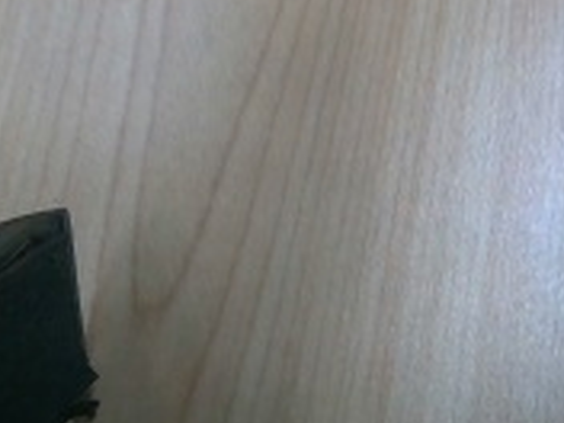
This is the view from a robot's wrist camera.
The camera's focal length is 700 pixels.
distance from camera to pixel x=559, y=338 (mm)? It's roughly 96mm from the lens.
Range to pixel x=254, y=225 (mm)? 104mm, roughly.
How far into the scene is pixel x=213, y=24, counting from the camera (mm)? 114mm or so.
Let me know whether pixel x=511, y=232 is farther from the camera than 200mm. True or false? False.
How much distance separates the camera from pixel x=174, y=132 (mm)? Looks like 109mm.
